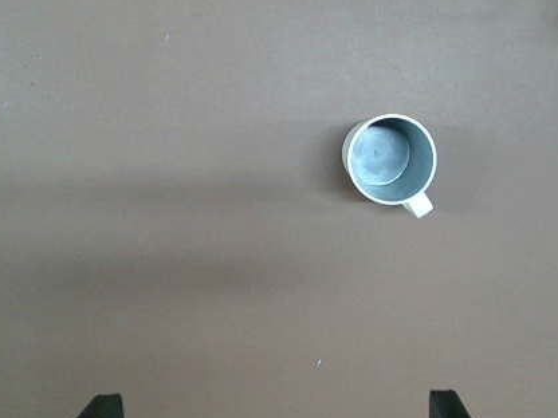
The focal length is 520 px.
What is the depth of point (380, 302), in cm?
59.9
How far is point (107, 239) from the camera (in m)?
0.578
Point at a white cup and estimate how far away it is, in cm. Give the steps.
Pixel: (388, 152)
Endpoints: (344, 142), (433, 174)
Span in pixels = √((433 − 344)² + (174 − 142)²) = 95 px
Physical span ≈ 9.3 cm
Depth = focal length × physical span ÷ span in pixels = 520 × 9.3 ÷ 95 = 50.9 cm
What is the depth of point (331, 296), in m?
0.597
